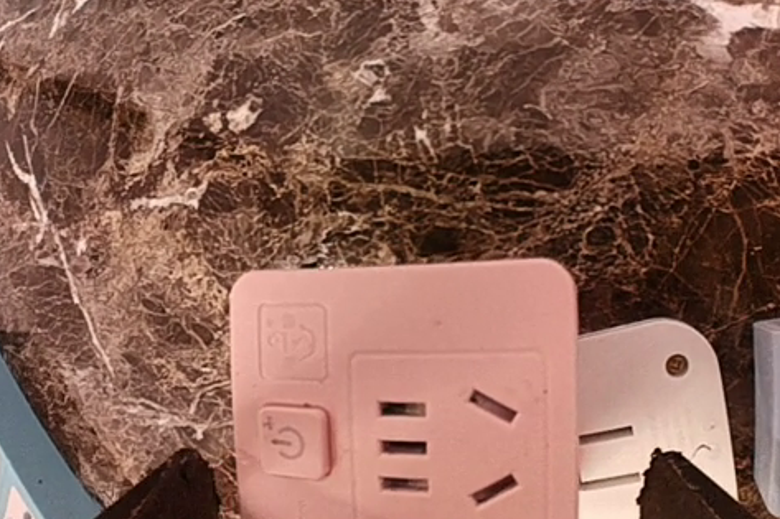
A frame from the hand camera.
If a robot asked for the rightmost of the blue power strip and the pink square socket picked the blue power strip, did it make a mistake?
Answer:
Yes.
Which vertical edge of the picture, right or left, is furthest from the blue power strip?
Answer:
Right.
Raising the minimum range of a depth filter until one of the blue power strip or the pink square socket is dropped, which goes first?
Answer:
The pink square socket.
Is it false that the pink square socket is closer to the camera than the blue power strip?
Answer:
No.
